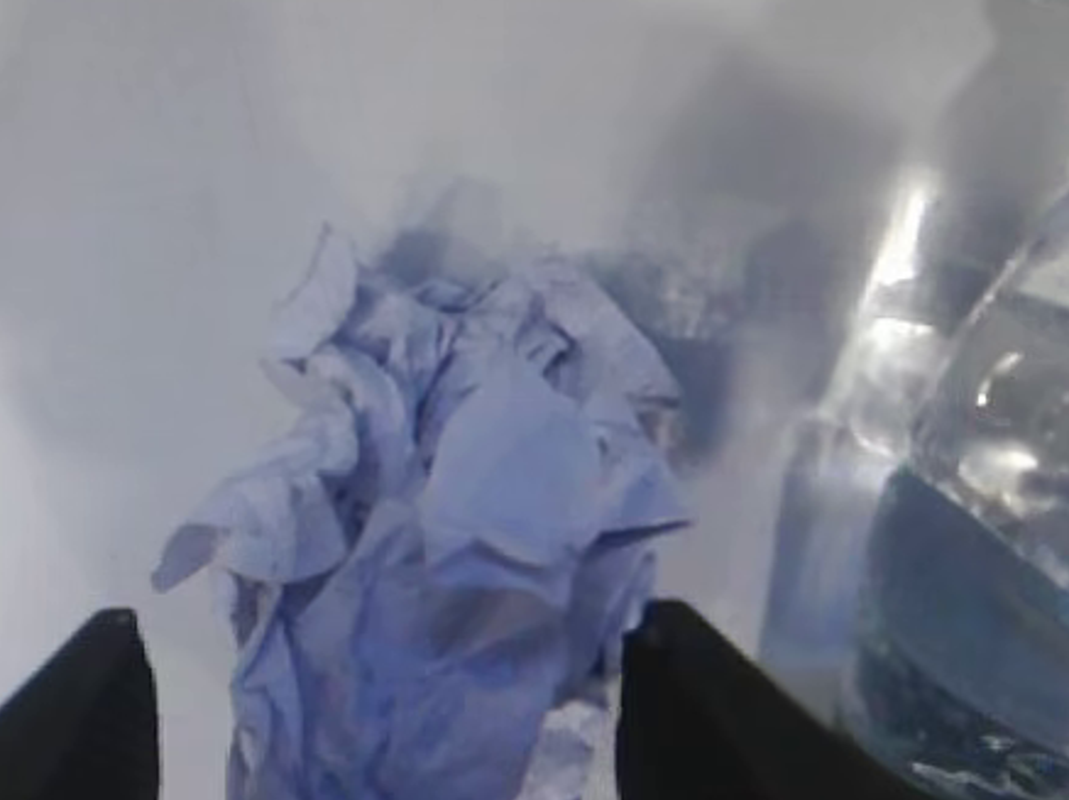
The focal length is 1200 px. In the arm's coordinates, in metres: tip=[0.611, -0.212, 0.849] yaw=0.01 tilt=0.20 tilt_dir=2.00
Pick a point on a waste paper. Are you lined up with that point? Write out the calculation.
Waste paper: pixel (446, 581)
Going straight down, the gripper lands at: (380, 621)
Error right in the picture ≈ 0.007 m
Error up in the picture ≈ 0.005 m
Picture right, in the arm's axes = (cos(yaw), sin(yaw)) = (cos(0.01), sin(0.01)) = (1.000, 0.010)
Picture up, in the arm's axes = (-sin(yaw), cos(yaw)) = (-0.010, 1.000)
Move = error right × picture right + error up × picture up = 0.007 × (1.000, 0.010) + 0.005 × (-0.010, 1.000) = (0.007, 0.005) m
Goal = tip + move = (0.611, -0.212) + (0.007, 0.005) = (0.618, -0.207) m
Distance to move = √(0.007² + 0.005²) = 0.009 m
Lined up (within 0.02 m)? 0.009 < 0.02, so yes
